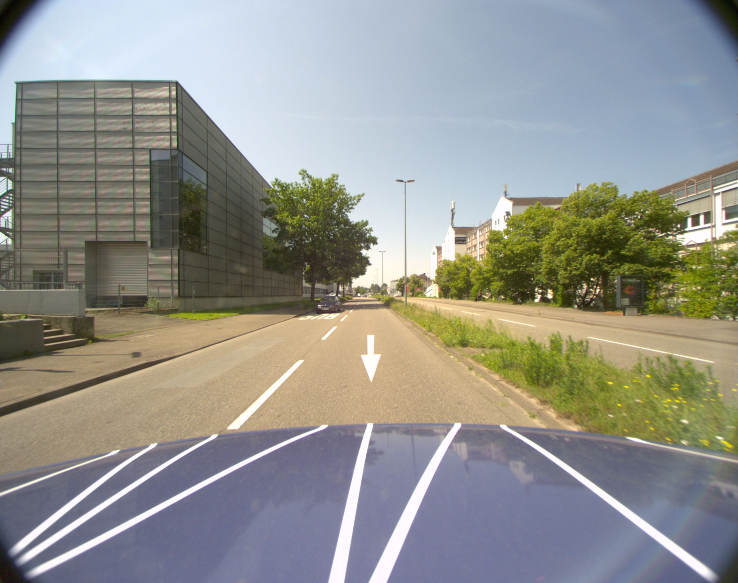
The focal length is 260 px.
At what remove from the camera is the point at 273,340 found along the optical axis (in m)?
9.67

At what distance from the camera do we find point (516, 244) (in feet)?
87.6

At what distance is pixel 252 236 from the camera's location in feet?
93.4

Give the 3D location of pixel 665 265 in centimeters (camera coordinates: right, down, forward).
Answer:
(1752, -172, 1537)

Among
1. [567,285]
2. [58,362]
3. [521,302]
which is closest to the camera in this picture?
[58,362]

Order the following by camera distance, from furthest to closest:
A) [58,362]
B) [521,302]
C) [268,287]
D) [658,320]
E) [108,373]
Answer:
1. [268,287]
2. [521,302]
3. [658,320]
4. [58,362]
5. [108,373]

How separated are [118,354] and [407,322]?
1068cm

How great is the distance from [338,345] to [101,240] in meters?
19.7

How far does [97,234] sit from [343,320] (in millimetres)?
17475

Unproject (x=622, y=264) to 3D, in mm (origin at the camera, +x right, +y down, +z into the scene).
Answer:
(15910, -1888, 16353)

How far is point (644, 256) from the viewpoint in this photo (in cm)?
1573

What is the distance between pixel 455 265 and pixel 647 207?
29.2 meters

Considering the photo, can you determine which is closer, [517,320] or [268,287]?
[517,320]

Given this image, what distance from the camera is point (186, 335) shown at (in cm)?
1034

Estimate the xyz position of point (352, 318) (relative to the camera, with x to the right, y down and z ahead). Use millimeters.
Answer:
(-1182, 1553, 16963)

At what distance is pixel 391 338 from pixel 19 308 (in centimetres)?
1141

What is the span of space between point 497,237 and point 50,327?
3152 centimetres

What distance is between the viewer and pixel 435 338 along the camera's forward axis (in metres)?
7.86

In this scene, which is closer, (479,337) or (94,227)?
(479,337)

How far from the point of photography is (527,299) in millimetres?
30567

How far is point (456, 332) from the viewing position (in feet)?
24.0

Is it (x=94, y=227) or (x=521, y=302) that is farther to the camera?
(x=521, y=302)

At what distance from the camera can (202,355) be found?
302 inches
